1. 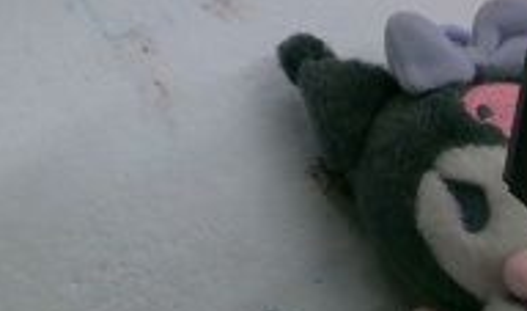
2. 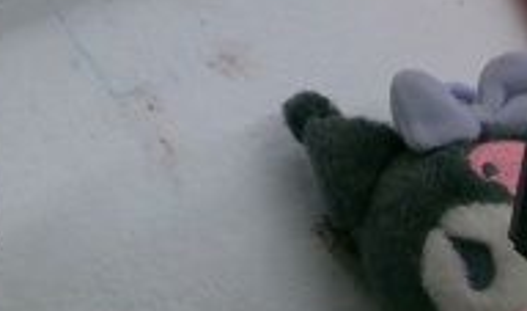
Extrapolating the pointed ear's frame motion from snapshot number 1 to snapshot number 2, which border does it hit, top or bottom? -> bottom
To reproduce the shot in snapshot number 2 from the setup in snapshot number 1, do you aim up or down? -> up
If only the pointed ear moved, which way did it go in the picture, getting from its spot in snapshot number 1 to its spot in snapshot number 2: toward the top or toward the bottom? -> toward the bottom
